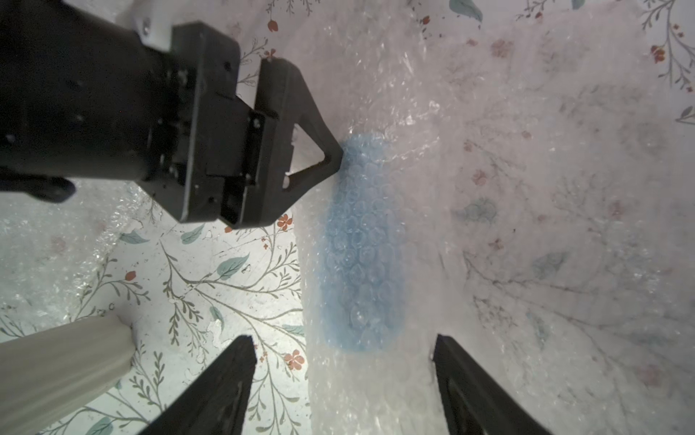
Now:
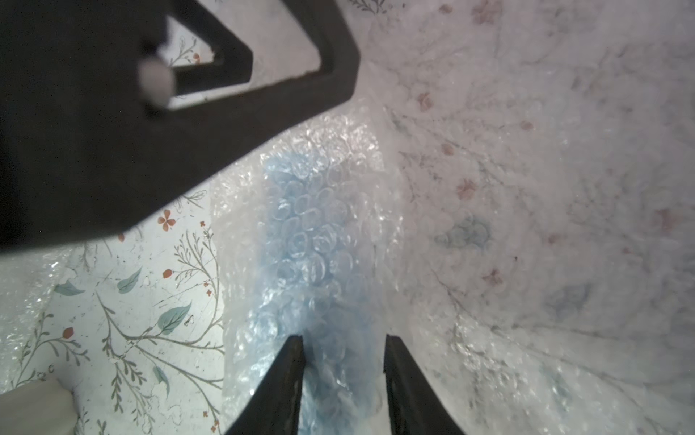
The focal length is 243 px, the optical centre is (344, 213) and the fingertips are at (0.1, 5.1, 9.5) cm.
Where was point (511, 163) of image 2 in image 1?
[514, 161]
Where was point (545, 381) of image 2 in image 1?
[530, 322]
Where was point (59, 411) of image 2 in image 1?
[117, 343]
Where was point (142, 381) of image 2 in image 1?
[199, 319]
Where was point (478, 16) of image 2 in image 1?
[496, 51]
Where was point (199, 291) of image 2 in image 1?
[256, 244]
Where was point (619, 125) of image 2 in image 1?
[590, 140]
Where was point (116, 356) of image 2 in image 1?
[175, 297]
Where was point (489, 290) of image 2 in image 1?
[493, 253]
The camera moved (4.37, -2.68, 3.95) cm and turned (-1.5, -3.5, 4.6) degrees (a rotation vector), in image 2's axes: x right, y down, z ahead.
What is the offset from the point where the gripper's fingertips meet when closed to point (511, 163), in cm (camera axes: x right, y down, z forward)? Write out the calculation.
Match in image 1: (514, 161)
Lens distortion: small
Without the rotation = (514, 161) rotated by (1.5, 3.5, -4.6) degrees = (533, 137)
Parallax in y = 137 − 163 = -26 px
Pixels from centre = 137 − 213 = -76 px
Depth = (focal length × move down − pixels from centre × move ahead) ÷ parallax = (243 × (-2.68) − (-76) × 3.95) ÷ (-26) = (-651.24 − (-300.2)) ÷ (-26) = -351.04 ÷ (-26) = 13.5 cm
Right of the camera ≈ 9.3 cm
Down from the camera ≈ -2.6 cm
From the fingertips = (right, down, depth) − fingertips = (9.3, -2.6, 13.5) − (0.1, 5.1, 9.5) = (9.2, -7.7, 4.0) cm
Between the fingers? no
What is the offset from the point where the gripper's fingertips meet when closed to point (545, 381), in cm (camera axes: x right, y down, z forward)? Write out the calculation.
Match in image 1: (530, 322)
Lens distortion: small
Without the rotation = (530, 322) rotated by (1.5, 3.5, -4.6) degrees = (561, 303)
Parallax in y = 303 − 381 = -78 px
Pixels from centre = 303 − 213 = 90 px
Depth = (focal length × move down − pixels from centre × move ahead) ÷ parallax = (243 × (-2.68) − 90 × 3.95) ÷ (-78) = (-651.24 − 355.5) ÷ (-78) = -1006.74 ÷ (-78) = 12.9 cm
Right of the camera ≈ 10.7 cm
Down from the camera ≈ 8.3 cm
From the fingertips = (right, down, depth) − fingertips = (10.7, 8.3, 12.9) − (0.1, 5.1, 9.5) = (10.6, 3.2, 3.4) cm
Between the fingers? no
